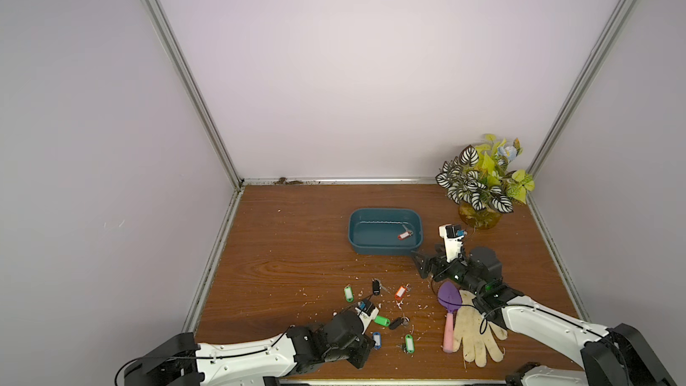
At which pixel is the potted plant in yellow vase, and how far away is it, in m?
(480, 180), 0.906 m
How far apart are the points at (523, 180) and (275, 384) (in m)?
0.861
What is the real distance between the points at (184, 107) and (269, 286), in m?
0.625
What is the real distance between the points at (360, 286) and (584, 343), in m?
0.601
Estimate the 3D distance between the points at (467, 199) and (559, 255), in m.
0.434
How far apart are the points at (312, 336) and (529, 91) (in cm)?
98.6
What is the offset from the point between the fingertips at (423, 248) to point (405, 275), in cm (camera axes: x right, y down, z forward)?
-3.2, 10.4, 12.6
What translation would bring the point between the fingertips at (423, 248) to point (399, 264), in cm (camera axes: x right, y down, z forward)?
-5.0, 7.4, 14.9
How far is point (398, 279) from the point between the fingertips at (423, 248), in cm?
17.3
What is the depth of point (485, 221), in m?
1.063
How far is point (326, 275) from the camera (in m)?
0.981
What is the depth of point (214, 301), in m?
0.944
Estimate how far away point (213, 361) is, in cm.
47.4
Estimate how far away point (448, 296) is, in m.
0.904
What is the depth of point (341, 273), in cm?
98.3
